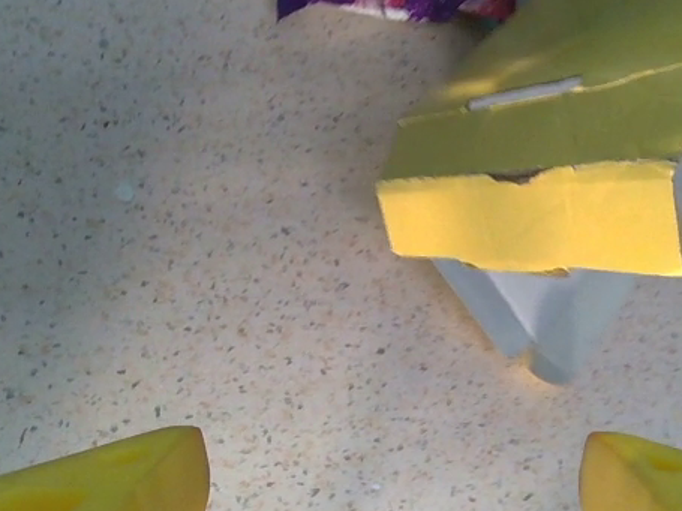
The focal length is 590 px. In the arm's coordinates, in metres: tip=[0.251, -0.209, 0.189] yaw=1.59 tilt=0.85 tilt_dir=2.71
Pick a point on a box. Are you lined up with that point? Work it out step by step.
Box: at (582, 116)
Going straight down, the gripper lands at: (211, 428)
Error right in the image ≈ 0.080 m
Error up in the image ≈ 0.095 m
Image right, in the arm's axes = (cos(yaw), sin(yaw)) = (cos(1.59), sin(1.59)) = (-0.019, 1.000)
Image up, in the arm's axes = (-sin(yaw), cos(yaw)) = (-1.000, -0.019)
Move = error right × image right + error up × image up = 0.080 × (-0.019, 1.000) + 0.095 × (-1.000, -0.019) = (-0.097, 0.078) m
Goal = tip + move = (0.251, -0.209) + (-0.097, 0.078) = (0.154, -0.131) m
Distance to move = √((-0.097)² + 0.078²) = 0.124 m
Lined up (within 0.02 m)? 0.124 ≥ 0.02, so no
